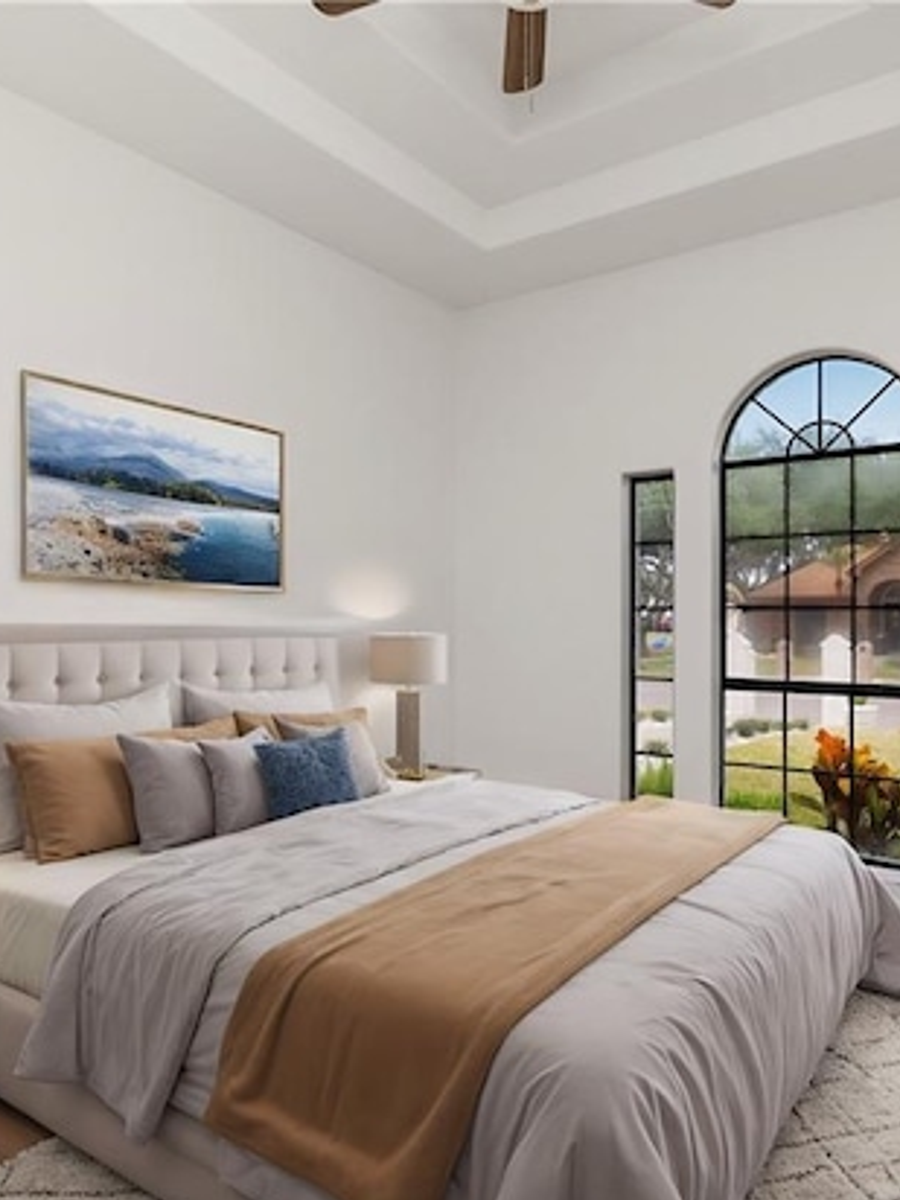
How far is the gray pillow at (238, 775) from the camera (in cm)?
310.4
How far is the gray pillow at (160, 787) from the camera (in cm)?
296.1
